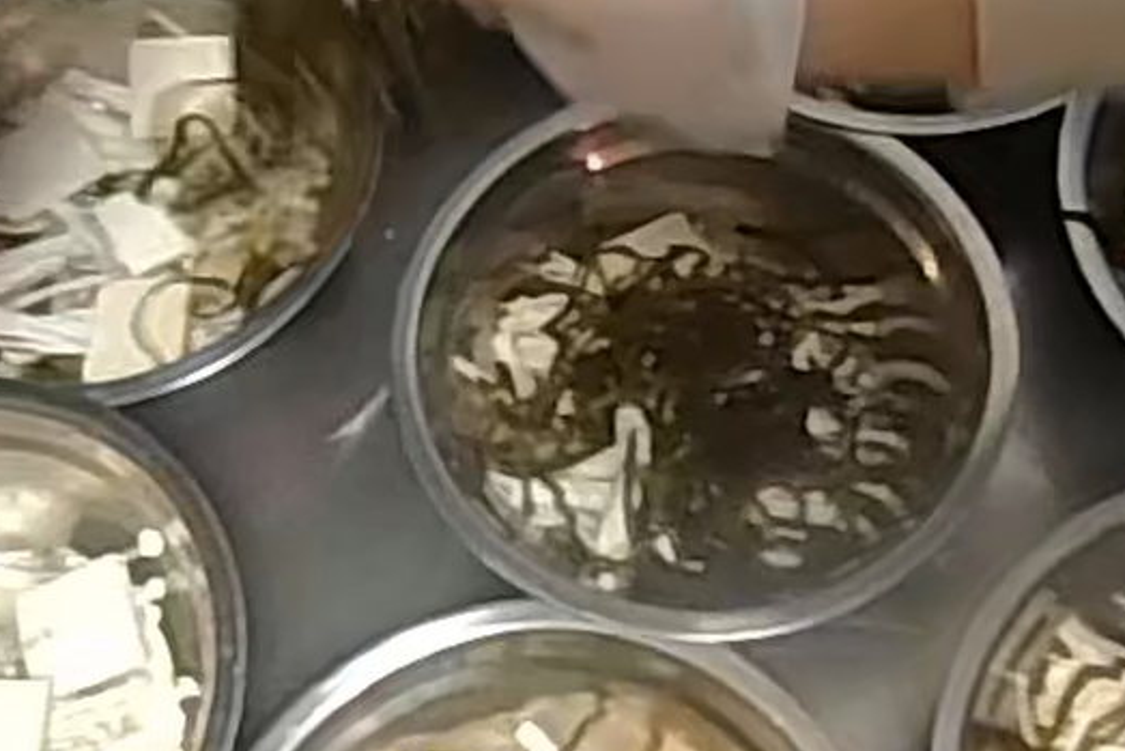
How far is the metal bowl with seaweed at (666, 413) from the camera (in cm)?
55.4
